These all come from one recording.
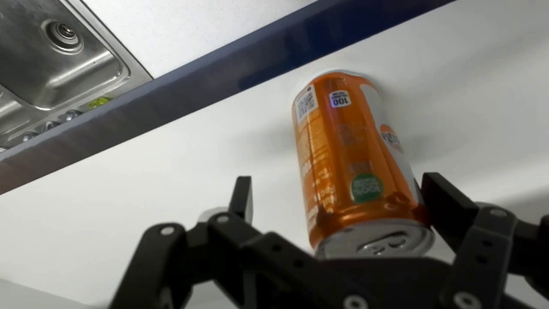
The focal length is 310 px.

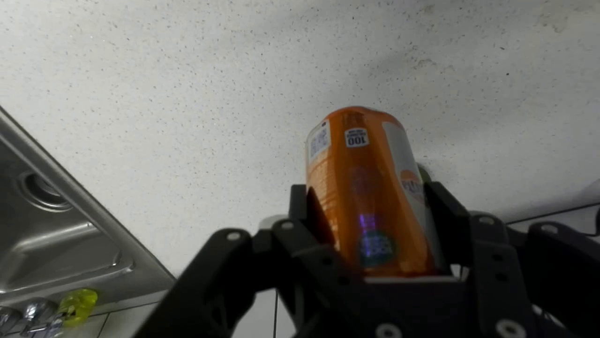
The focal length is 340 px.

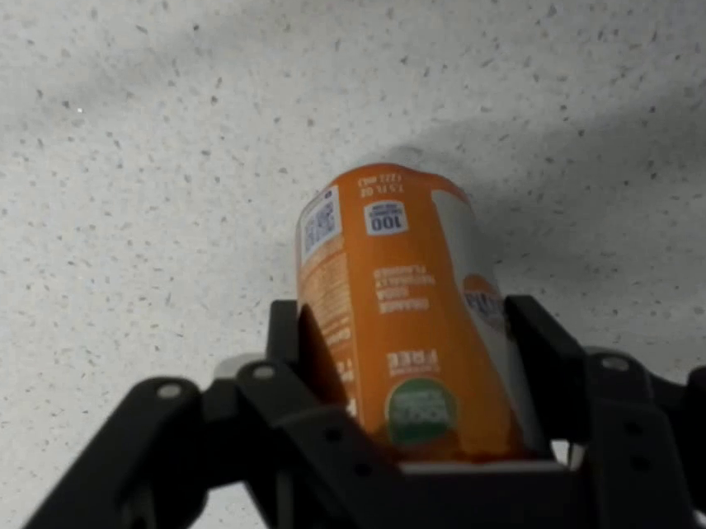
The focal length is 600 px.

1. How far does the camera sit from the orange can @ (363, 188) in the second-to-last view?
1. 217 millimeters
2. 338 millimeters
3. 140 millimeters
3
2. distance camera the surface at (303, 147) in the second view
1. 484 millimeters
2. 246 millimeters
1
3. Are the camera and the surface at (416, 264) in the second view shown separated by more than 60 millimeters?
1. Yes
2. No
1
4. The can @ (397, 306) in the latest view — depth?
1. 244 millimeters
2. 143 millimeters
2
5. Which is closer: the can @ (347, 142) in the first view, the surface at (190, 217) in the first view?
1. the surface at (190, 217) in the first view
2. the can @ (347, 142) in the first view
2
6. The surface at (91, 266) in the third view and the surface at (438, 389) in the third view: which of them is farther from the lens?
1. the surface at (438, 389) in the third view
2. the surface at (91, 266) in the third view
2
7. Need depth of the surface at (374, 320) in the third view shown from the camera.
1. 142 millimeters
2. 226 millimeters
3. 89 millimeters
1
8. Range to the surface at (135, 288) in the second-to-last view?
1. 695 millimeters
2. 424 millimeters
1
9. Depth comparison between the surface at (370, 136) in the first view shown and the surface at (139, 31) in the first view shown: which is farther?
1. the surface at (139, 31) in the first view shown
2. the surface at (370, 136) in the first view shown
1
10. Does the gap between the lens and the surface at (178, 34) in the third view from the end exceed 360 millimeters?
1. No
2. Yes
2
